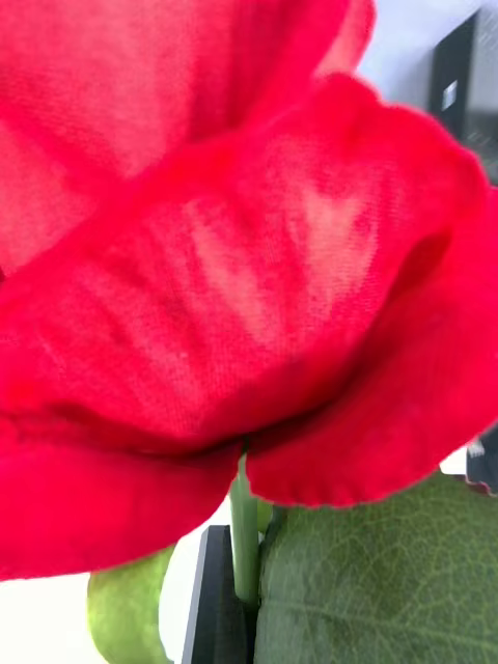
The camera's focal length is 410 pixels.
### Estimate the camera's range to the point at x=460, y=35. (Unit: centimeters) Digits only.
145.7

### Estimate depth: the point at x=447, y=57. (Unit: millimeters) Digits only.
1486

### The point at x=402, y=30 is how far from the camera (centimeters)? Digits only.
152.8

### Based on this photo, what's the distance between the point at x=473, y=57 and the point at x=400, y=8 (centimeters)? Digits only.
37.4

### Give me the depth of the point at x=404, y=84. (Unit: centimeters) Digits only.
152.3

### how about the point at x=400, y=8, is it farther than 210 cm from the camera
no

